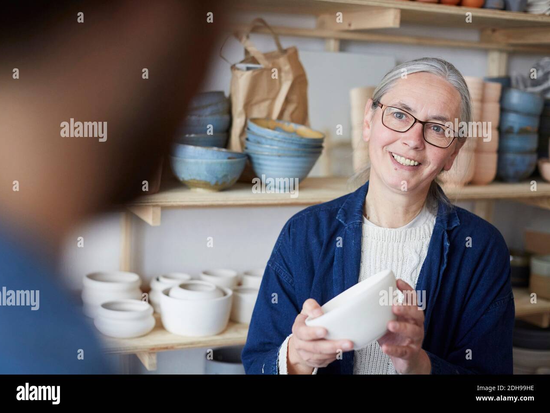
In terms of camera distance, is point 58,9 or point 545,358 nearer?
point 58,9

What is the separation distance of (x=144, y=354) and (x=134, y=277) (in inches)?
5.7

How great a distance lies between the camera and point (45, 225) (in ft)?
0.71

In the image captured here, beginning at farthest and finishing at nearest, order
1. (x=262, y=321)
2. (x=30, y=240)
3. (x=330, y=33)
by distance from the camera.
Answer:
(x=330, y=33) → (x=262, y=321) → (x=30, y=240)

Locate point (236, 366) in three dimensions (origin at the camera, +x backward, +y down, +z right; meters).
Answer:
(-1.10, 0.31, -0.07)

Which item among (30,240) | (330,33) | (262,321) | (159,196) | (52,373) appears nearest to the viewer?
(30,240)

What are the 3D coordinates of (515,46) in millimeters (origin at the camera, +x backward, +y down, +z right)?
(-1440, -405, 609)

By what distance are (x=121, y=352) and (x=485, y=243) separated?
2.05ft

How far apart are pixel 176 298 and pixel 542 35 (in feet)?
3.39

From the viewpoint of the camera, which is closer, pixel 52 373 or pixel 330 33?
pixel 52 373

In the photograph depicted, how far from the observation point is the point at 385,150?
667 millimetres

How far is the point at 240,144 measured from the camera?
1.02 meters

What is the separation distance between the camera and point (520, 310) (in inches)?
51.0

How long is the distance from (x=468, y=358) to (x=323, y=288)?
7.2 inches

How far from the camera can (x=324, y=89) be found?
120cm

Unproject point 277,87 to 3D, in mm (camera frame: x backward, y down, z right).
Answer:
(-1031, -216, 4)

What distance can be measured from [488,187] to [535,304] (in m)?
0.32

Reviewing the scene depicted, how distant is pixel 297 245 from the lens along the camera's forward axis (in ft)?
2.30

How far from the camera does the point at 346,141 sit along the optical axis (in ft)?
3.99

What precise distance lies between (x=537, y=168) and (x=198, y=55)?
1324 millimetres

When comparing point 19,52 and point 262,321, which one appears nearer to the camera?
point 19,52

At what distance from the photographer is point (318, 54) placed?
1.20 metres

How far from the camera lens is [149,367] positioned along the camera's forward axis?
1.00 m
